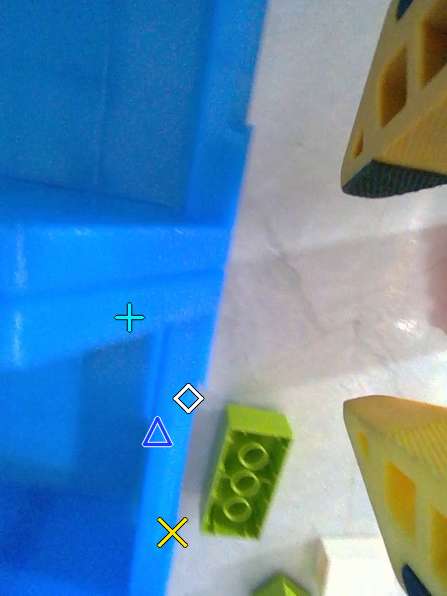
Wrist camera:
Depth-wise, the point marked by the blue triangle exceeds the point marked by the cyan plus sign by 5.0 cm.
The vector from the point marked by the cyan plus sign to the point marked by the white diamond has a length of 5.6 cm.
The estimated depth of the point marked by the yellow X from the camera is 14.3 cm.
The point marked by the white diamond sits 12.4 cm from the camera.
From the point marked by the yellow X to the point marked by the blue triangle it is 4.8 cm.
